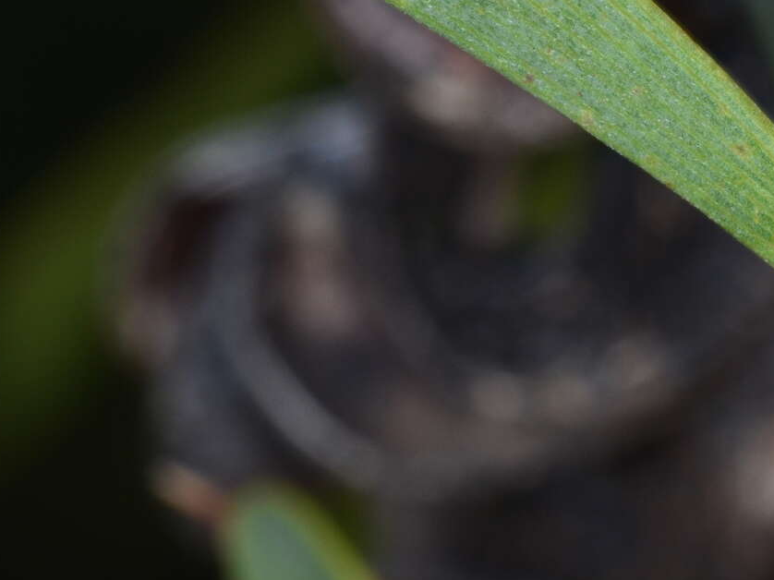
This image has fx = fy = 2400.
From the lens, the dried brown pod near [417, 310] is about 8.0 centimeters away.
